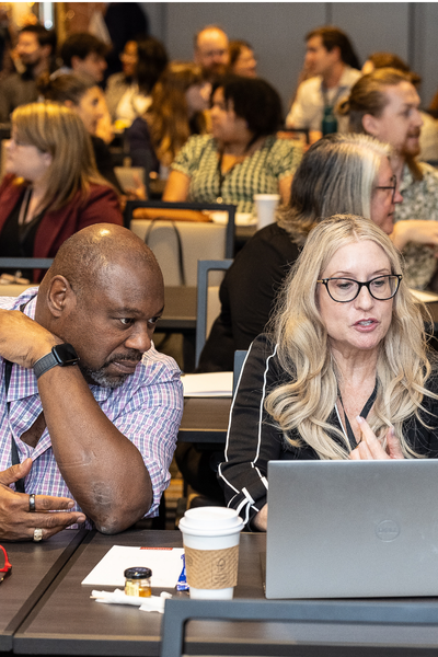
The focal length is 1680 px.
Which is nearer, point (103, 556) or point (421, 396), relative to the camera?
point (103, 556)

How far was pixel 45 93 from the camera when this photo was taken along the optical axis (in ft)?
32.0

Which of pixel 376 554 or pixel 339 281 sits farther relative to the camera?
pixel 339 281

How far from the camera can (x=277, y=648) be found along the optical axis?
2.04 m

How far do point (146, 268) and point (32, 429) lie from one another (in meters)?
0.41

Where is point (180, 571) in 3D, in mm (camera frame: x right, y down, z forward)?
(-60, 373, 2586)

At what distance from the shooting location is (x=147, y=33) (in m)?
17.6

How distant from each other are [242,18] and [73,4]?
1847 mm

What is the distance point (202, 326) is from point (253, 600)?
3.12m

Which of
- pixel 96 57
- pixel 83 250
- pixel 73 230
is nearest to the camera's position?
pixel 83 250

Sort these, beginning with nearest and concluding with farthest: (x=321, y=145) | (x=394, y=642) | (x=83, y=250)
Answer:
(x=394, y=642)
(x=83, y=250)
(x=321, y=145)

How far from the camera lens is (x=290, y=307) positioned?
368 centimetres

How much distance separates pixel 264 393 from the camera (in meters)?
3.48

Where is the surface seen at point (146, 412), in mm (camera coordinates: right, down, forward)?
(-148, 170, 3410)

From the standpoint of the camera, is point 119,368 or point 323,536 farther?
point 119,368

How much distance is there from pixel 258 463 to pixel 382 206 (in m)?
1.87

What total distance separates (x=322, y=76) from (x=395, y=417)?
9215 millimetres

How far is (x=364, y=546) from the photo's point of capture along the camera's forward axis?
87.3 inches

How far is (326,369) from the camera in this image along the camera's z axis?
355cm

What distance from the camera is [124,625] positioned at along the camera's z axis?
2240 mm

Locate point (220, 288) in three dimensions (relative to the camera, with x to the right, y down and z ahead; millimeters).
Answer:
(5, -120, 5059)

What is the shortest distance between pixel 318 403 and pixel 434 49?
13995mm

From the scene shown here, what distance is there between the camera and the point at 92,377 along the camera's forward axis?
3.41m
